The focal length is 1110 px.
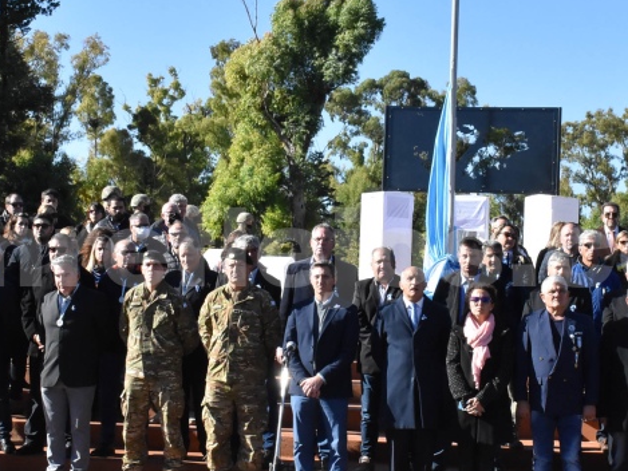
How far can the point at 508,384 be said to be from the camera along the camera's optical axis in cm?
775

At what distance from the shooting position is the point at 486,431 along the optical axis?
7606 millimetres

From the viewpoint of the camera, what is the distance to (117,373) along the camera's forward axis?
948cm

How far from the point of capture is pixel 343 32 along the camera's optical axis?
34.7 metres

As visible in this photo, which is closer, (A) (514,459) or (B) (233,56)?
(A) (514,459)

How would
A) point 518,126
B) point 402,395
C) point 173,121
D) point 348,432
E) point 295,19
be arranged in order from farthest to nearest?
point 173,121
point 295,19
point 518,126
point 348,432
point 402,395

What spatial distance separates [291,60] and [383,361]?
91.3 feet

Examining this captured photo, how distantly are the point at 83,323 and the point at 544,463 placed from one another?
367 cm

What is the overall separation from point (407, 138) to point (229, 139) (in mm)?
26906

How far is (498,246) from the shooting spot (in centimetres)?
921

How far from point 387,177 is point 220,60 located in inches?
1271

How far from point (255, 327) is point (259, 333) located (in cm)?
6

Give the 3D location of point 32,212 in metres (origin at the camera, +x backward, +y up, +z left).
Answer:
(-30.15, 0.62, 7.49)

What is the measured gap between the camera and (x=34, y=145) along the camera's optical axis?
42.1 meters

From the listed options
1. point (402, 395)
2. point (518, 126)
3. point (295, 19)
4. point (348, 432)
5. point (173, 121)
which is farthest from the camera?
point (173, 121)

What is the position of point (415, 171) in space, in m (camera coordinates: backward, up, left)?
(-15.37, 0.88, -1.41)

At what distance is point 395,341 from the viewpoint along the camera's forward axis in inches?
315

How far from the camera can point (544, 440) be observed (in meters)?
7.64

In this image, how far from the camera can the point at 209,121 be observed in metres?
42.7

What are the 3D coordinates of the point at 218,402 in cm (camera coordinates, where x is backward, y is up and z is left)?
(-814, -121, 69)

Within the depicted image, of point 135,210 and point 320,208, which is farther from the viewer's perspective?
point 320,208

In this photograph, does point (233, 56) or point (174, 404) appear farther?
point (233, 56)

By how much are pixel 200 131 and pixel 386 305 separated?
36068 millimetres
